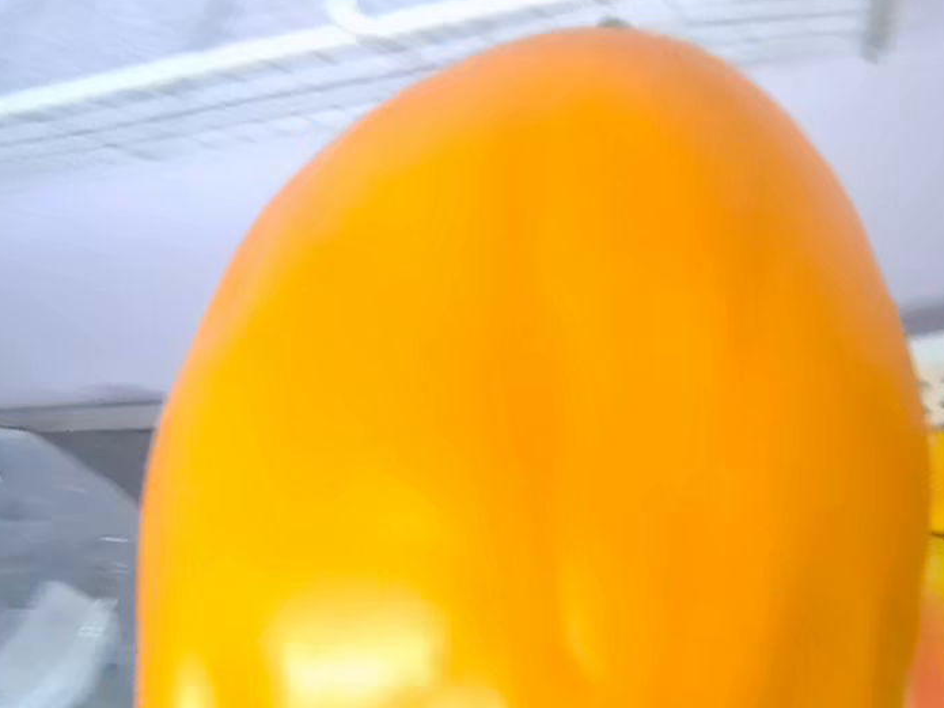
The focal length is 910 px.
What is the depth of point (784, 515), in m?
0.066
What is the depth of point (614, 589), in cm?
6.2
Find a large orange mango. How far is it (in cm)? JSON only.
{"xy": [539, 477], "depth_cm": 6.2}
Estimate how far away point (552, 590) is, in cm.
6.1
